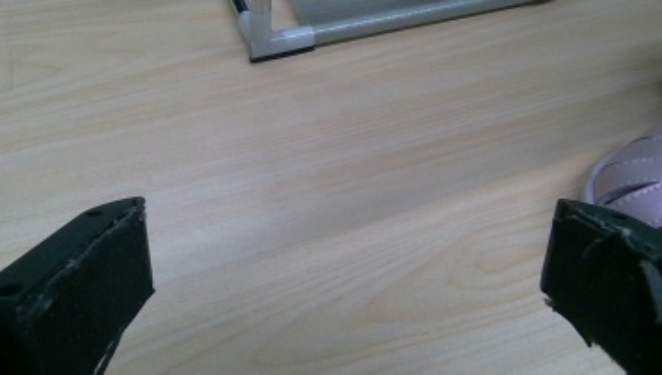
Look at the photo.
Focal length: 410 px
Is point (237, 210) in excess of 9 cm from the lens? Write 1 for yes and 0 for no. 1
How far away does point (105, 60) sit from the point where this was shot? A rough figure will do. Its depth is about 21 cm.
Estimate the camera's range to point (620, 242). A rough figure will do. It's roughly 8 cm from the lens.
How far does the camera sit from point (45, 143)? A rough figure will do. 18 cm, roughly.
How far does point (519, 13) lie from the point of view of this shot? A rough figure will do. I'd say 26 cm.
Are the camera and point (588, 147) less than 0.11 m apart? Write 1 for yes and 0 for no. 0
